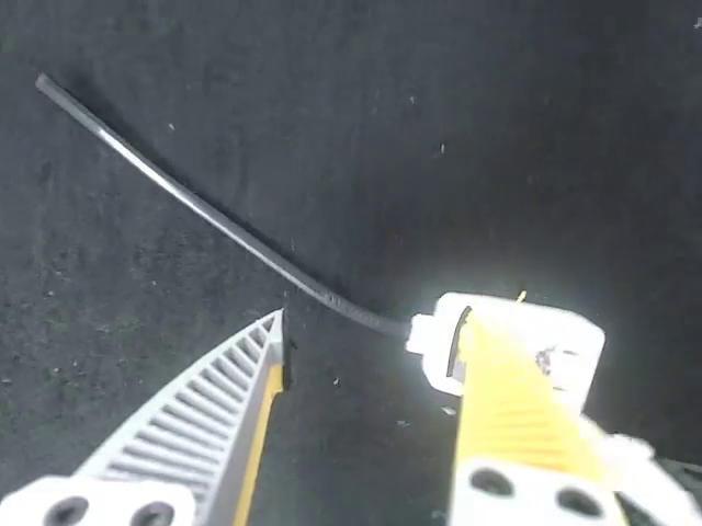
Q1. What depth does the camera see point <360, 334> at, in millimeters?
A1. That's 168 mm.

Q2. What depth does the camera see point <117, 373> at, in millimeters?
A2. That's 166 mm.

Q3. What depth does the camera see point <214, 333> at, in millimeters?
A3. That's 165 mm.

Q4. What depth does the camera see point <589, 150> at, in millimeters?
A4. That's 162 mm.

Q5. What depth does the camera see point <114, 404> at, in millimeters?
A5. That's 167 mm.

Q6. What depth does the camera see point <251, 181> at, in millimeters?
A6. That's 157 mm.

